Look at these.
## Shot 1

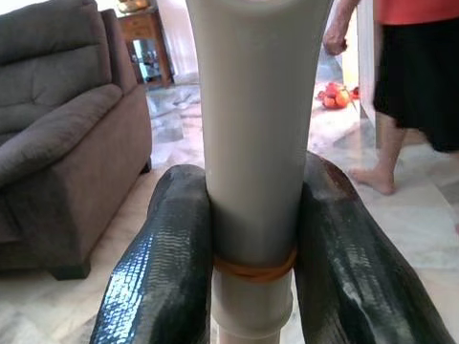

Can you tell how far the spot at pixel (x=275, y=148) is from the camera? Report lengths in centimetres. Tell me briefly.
Approximately 7.2 cm.
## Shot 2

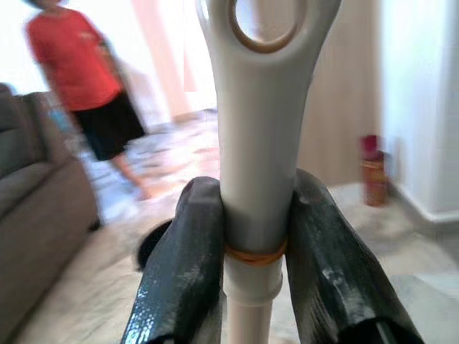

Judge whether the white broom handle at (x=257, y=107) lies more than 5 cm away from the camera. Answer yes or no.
Yes.
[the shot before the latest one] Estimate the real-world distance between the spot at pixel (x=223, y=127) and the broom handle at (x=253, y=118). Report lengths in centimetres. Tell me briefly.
Around 0.6 cm, point to point.
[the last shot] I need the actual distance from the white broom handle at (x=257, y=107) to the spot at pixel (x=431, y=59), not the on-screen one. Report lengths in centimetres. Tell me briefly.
97.0 cm or so.
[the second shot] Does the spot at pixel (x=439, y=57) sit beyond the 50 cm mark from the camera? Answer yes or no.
Yes.
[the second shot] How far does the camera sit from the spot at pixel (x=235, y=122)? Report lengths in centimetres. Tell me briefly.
6.6 cm.
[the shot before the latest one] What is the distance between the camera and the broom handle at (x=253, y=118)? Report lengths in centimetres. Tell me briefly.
6.8 cm, roughly.
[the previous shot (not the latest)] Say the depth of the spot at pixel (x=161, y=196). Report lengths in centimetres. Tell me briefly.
Depth: 8.2 cm.
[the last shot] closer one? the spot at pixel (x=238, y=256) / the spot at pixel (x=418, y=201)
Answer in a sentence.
I'd say the spot at pixel (x=238, y=256).
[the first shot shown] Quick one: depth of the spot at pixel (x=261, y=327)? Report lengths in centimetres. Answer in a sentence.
The depth is 9.8 cm.
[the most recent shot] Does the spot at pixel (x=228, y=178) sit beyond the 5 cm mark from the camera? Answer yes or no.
Yes.
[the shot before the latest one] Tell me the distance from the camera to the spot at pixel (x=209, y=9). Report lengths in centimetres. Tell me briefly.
Maybe 6.1 cm.
